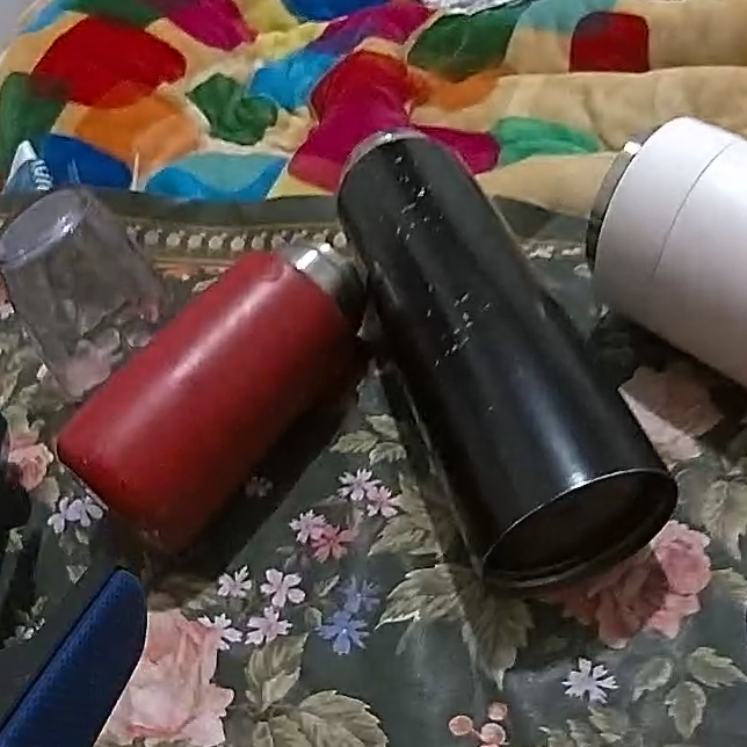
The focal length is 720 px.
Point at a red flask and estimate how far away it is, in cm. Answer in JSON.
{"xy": [169, 440], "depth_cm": 21.7}
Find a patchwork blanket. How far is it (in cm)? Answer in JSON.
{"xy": [175, 73], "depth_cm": 66.7}
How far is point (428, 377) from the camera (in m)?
0.222
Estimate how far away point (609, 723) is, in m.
0.186
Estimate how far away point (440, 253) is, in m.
0.243
